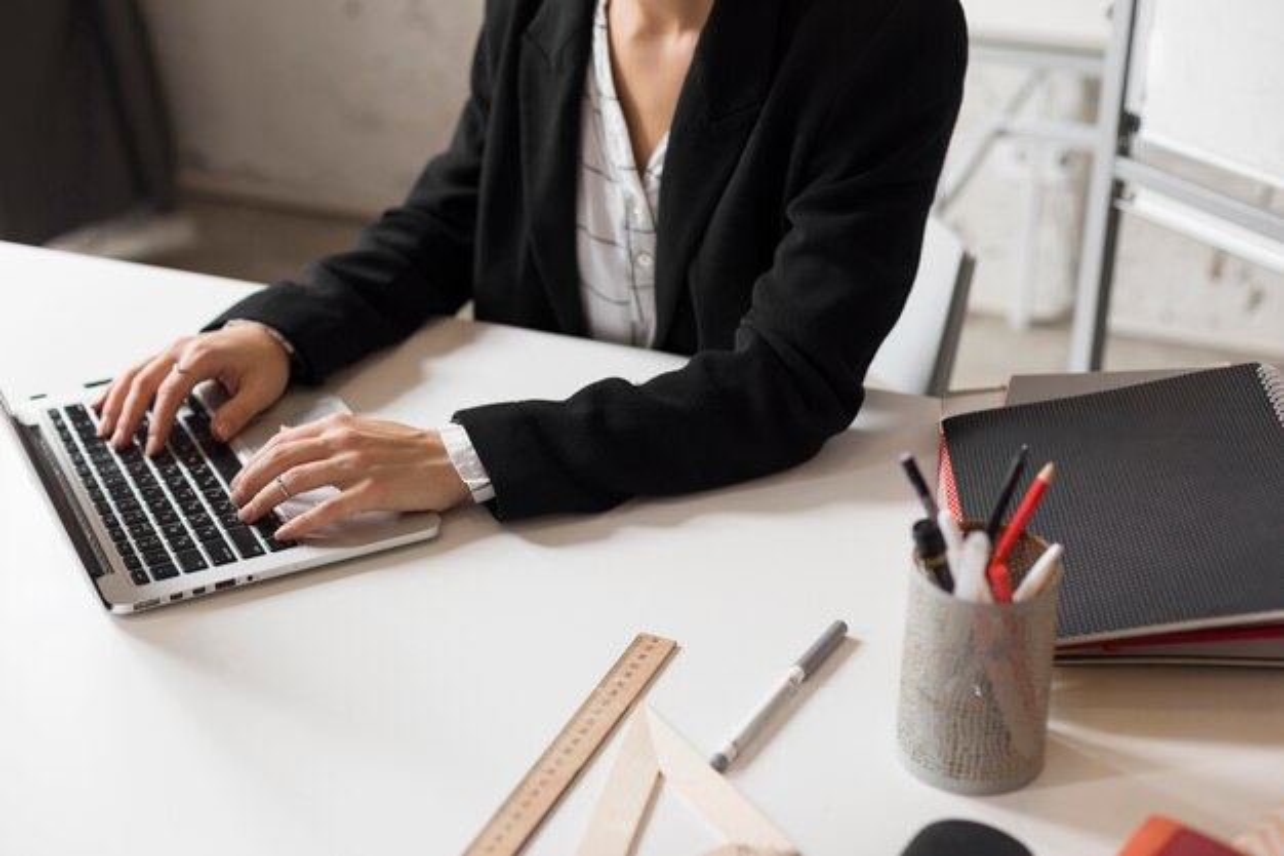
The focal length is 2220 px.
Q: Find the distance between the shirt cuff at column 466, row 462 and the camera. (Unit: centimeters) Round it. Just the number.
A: 142
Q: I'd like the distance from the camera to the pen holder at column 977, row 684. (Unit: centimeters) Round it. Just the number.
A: 115
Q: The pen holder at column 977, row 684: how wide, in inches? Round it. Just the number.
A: 3
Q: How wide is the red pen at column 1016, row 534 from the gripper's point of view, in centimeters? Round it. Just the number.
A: 1
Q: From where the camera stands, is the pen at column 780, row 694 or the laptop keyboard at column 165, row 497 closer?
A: pen
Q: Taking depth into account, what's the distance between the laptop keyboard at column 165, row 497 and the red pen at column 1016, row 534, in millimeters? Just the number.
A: 570
